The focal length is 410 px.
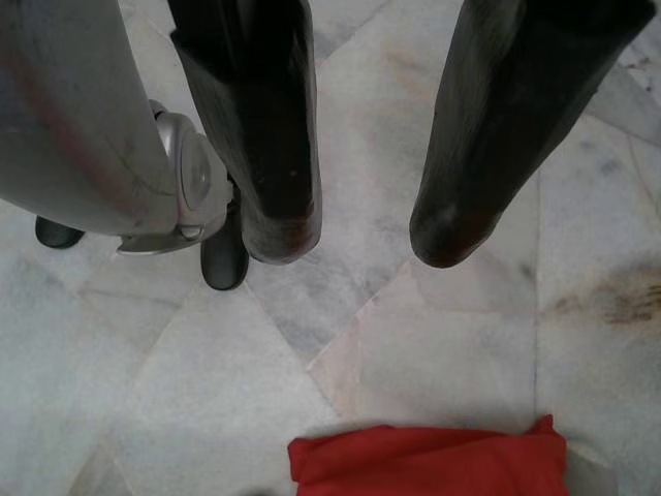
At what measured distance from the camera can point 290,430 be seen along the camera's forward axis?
0.579 m

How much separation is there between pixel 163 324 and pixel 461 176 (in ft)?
1.944

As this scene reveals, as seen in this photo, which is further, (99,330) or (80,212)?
(99,330)

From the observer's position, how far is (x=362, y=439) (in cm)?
54.2

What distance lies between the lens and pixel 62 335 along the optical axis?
0.576 m

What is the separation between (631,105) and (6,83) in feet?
2.702

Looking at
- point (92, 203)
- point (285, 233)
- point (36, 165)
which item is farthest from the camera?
point (92, 203)

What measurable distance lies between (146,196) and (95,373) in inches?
18.57

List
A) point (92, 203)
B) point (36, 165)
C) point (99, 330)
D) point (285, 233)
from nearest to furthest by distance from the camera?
point (285, 233), point (36, 165), point (92, 203), point (99, 330)

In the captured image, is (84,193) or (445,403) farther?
(445,403)

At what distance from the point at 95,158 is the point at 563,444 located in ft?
2.015

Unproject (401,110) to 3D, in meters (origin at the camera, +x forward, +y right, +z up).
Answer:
(0.640, 0.107, 0.225)

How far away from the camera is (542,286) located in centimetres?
62.3

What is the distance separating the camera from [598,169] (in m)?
0.648

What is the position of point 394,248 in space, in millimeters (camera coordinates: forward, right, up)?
(617, 91, 6)

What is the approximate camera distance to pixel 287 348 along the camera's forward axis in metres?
0.591

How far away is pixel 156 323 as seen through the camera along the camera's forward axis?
1.917 ft

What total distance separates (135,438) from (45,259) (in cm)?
28.9

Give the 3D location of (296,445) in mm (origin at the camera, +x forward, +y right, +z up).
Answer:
(561, -51, -269)

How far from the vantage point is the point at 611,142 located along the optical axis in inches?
25.77

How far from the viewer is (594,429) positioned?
0.595 metres

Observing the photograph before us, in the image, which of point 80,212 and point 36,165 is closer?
point 36,165

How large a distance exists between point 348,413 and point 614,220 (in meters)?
0.514
